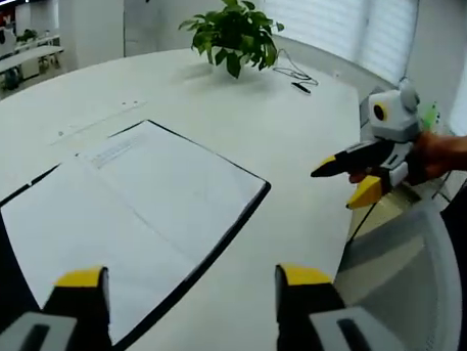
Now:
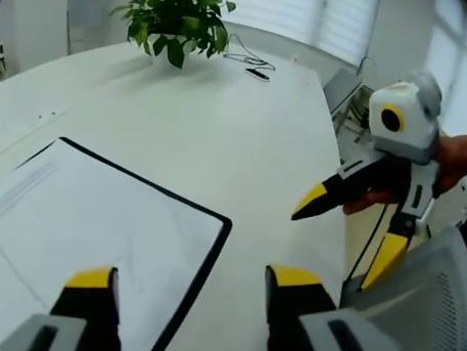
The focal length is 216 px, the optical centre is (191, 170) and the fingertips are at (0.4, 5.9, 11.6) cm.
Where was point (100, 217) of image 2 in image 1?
[185, 170]
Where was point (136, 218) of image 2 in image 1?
[209, 173]
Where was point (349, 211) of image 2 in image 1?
[354, 180]
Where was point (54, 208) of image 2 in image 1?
[151, 162]
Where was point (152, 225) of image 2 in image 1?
[220, 178]
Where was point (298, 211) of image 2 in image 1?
[315, 170]
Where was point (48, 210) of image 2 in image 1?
[146, 163]
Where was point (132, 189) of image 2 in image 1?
[205, 157]
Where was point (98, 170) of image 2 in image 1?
[181, 143]
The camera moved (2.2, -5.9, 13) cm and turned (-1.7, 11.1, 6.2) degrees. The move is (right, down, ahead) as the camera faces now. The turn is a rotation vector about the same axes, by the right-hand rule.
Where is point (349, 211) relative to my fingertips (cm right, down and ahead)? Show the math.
Same point in image 1: (354, 180)
Lens distortion: too large to triangulate
Estimated depth: about 19.3 cm
Right of the camera: about 17.9 cm
Down from the camera: about 4.7 cm
Offset = (right, down, depth) - fingertips = (17.9, 4.7, 19.3) - (0.4, 5.9, 11.6) = (17.5, -1.2, 7.7) cm
Would the fingertips close on that exact spot? no
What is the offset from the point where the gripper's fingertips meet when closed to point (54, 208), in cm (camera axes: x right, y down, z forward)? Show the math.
Same point in image 1: (151, 162)
Lens distortion: too large to triangulate
Estimated depth: about 21.6 cm
Right of the camera: about -16.3 cm
Down from the camera: about 4.5 cm
Offset = (right, down, depth) - fingertips = (-16.3, 4.5, 21.6) - (0.4, 5.9, 11.6) = (-16.7, -1.4, 10.0) cm
Would the fingertips close on that exact spot? no
